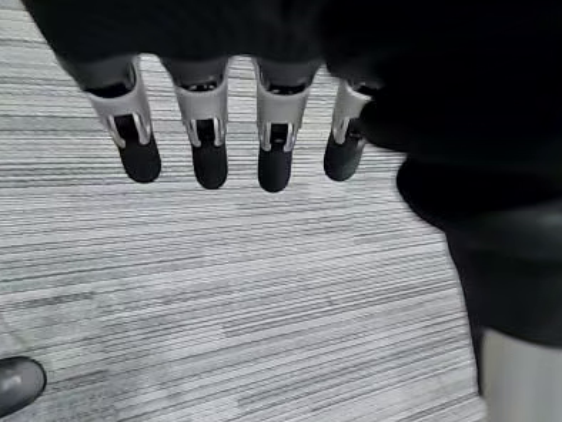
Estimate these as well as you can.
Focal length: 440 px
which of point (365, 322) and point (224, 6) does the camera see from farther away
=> Point (365, 322)
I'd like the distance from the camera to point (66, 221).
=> About 23.4 inches
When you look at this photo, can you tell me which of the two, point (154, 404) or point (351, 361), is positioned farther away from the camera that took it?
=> Point (351, 361)
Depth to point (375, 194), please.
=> About 34.2 inches
